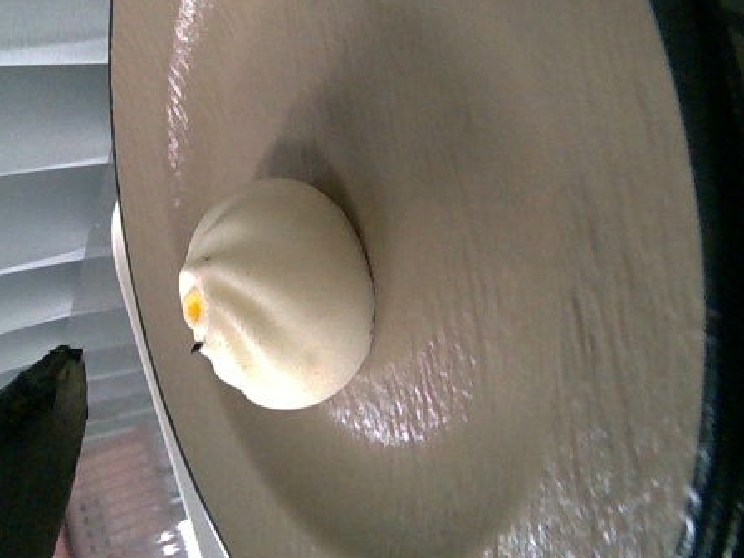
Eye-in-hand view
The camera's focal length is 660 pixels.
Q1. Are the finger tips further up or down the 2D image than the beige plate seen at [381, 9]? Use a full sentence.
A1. In the 2D image, the finger tips appear further down.

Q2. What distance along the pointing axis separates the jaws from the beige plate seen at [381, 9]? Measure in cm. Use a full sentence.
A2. The beige plate seen at [381, 9] lies ahead of the gripper tips, along the gripper axis, by 5.5 centimetres.

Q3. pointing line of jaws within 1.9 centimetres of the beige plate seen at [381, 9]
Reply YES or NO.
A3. NO

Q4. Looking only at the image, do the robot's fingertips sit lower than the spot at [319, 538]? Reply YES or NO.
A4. NO.

